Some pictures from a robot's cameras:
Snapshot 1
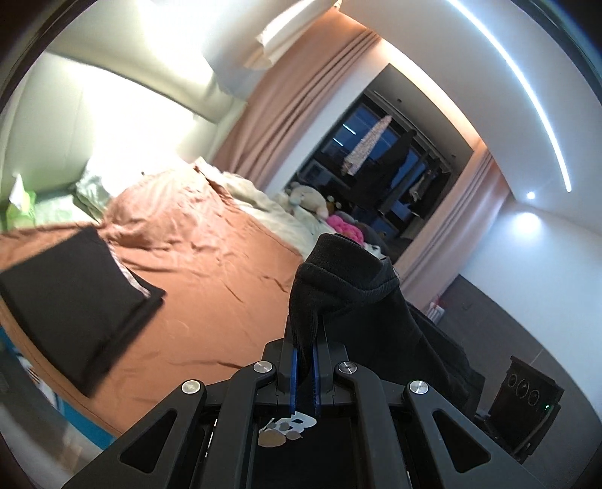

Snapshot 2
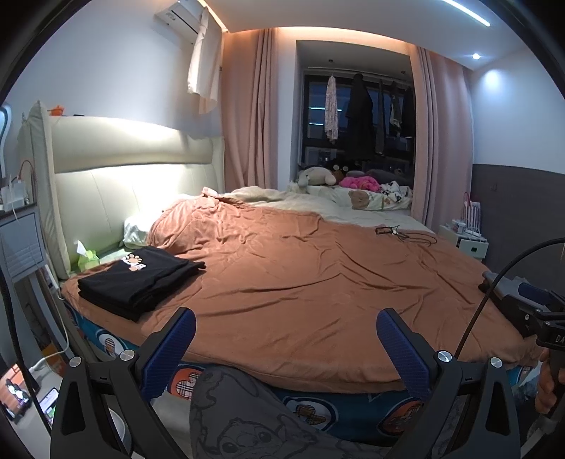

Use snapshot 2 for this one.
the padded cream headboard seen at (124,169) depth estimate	0.818 m
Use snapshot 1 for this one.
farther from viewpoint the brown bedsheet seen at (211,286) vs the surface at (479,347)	The surface at (479,347)
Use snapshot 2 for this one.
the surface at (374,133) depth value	1.955 m
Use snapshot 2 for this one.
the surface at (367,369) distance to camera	0.331 m
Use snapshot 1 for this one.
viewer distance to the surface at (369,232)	2.067 m
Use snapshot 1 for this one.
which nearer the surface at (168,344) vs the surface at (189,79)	The surface at (168,344)
